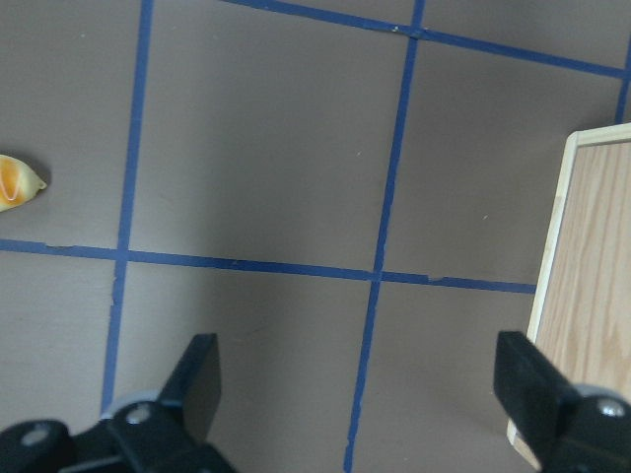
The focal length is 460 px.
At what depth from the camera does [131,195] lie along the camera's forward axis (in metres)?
0.41

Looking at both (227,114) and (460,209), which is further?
(460,209)

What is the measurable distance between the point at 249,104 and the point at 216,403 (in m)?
0.33

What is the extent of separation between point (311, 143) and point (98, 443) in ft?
1.20

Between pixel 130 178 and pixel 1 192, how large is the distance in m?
0.10

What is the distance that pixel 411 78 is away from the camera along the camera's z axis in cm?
44.5

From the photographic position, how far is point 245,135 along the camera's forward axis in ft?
1.39

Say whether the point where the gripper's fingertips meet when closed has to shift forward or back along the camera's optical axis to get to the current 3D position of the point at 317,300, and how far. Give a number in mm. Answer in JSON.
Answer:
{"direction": "forward", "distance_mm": 296}

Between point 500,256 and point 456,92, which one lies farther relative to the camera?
point 500,256

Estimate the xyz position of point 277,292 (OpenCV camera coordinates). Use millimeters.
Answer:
(-45, 55, 447)

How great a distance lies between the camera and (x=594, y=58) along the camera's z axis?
476mm

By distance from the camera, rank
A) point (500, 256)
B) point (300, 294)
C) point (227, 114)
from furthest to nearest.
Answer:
point (500, 256), point (300, 294), point (227, 114)

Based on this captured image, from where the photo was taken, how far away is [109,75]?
39.9 cm

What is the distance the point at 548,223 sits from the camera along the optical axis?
49.0 cm

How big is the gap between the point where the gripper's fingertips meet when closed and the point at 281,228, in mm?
290

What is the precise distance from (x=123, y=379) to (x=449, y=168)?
0.37 metres

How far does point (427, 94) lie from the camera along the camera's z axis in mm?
449

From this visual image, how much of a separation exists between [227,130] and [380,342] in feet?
0.84

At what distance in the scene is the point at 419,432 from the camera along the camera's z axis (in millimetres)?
493

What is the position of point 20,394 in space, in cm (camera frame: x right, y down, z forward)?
(-27.6, 14.5, 41.7)

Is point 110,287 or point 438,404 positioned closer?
point 110,287

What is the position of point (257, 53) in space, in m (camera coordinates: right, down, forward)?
(-0.060, -0.165, 0.418)

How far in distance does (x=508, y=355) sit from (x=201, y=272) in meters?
0.34

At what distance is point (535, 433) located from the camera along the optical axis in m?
0.12

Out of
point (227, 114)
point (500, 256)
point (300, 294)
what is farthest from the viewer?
point (500, 256)

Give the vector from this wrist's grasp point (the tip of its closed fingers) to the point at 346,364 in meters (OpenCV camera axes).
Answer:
(0.012, 0.093, 0.310)

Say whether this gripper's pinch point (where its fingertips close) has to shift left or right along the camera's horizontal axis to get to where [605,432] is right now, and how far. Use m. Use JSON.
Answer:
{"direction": "right", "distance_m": 0.045}
